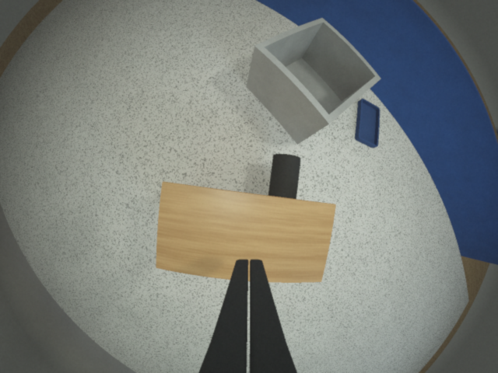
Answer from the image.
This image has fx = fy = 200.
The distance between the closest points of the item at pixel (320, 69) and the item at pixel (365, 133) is 2.4 cm.
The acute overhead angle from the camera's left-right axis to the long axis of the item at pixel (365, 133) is 75 deg.
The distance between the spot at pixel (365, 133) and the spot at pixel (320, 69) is 12.2 cm.
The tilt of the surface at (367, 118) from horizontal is 0 deg.
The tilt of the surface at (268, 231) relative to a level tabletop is 0 deg.
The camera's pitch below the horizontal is 84 deg.
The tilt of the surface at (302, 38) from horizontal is 90 deg.
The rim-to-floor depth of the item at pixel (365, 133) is 0.8 cm.
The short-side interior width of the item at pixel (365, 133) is 3.7 cm.
